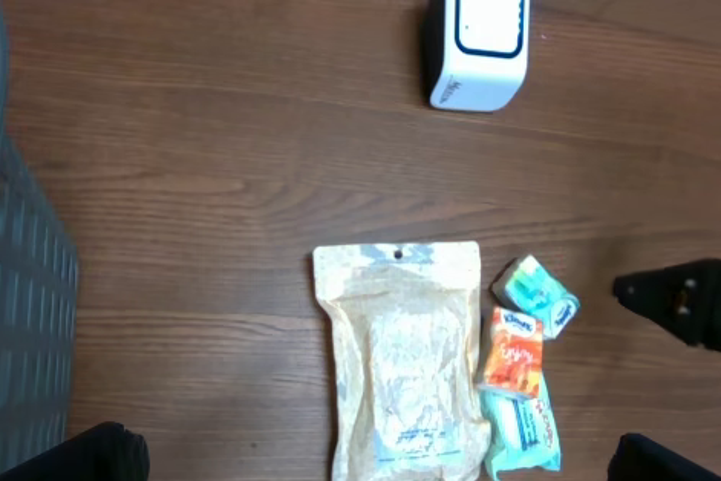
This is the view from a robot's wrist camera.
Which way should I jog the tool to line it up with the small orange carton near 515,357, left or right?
right
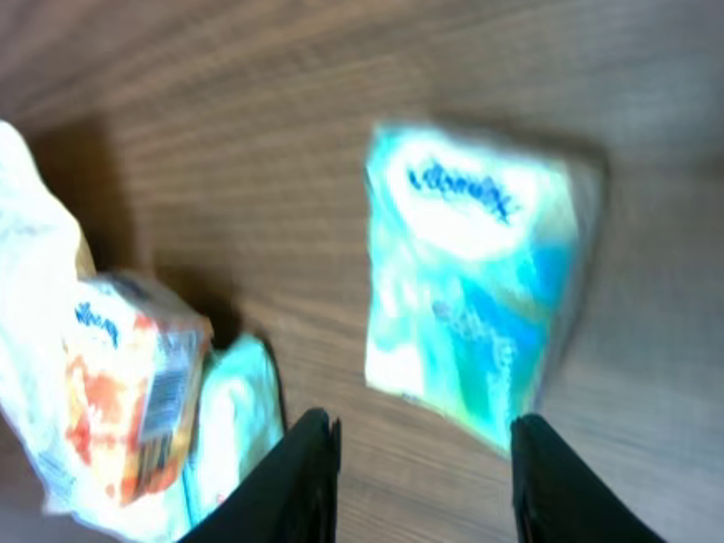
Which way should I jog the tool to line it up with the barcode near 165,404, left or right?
left
